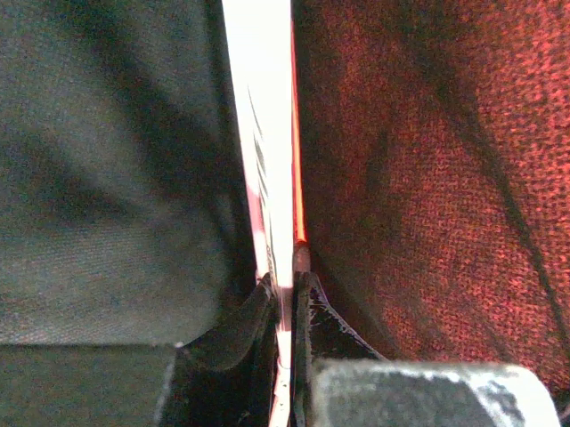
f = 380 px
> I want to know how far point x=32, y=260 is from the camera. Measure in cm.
13.4cm
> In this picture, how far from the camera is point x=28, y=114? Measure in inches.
4.4in
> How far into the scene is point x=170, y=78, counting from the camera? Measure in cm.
13.1cm
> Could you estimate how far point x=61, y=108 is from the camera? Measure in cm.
11.7cm
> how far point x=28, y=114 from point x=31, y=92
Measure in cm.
0.6cm
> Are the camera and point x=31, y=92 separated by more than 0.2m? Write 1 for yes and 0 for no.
0
